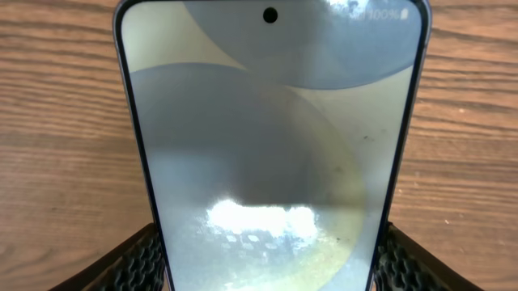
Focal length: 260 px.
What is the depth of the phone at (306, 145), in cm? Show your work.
Actual size ≈ 7.6 cm
Endpoints: (138, 145), (403, 145)
Size in the image = 403 - 138 = 265 px
Depth = focal length * actual size / size in the image = 260 * 7.6 / 265 = 7.5 cm
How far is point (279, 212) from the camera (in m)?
0.084
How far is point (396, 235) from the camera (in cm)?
8.2
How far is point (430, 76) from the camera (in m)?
0.129
